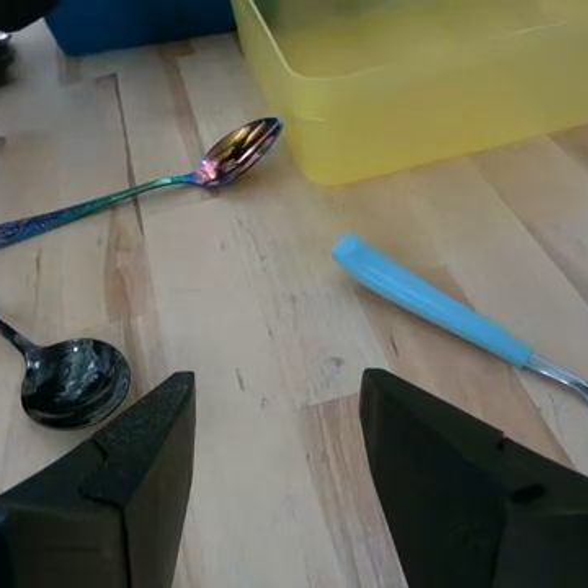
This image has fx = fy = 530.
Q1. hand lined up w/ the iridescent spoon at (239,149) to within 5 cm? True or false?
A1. true

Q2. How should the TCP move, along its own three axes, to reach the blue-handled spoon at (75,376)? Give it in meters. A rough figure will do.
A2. The gripper should go 0.07 m left, 0.04 m down and 0.09 m forward.

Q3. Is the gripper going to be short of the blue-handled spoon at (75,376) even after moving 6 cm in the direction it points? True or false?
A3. true

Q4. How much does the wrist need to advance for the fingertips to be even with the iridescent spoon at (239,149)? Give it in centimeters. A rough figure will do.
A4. Looks like 19 cm.

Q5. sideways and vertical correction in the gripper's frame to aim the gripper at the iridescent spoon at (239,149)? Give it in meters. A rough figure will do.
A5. The sideways and vertical offset from the gripper's axis to the iridescent spoon at (239,149) is 0.01 m left and 0.03 m up.

